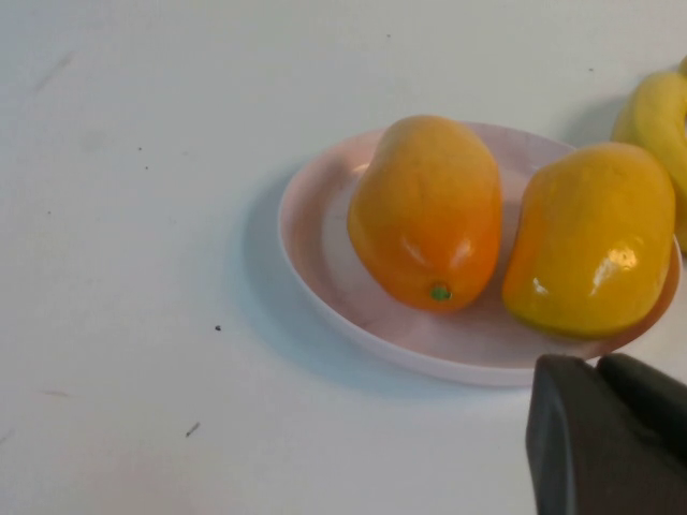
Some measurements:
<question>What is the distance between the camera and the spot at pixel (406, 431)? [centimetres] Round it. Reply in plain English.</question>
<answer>About 25 centimetres from the camera.</answer>
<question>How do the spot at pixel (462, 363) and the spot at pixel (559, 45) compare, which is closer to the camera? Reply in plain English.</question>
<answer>It's the spot at pixel (462, 363).</answer>
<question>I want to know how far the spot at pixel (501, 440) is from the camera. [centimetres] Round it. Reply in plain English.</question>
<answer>About 25 centimetres from the camera.</answer>
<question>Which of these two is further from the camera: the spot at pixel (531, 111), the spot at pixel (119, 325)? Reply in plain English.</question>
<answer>The spot at pixel (531, 111) is further away.</answer>
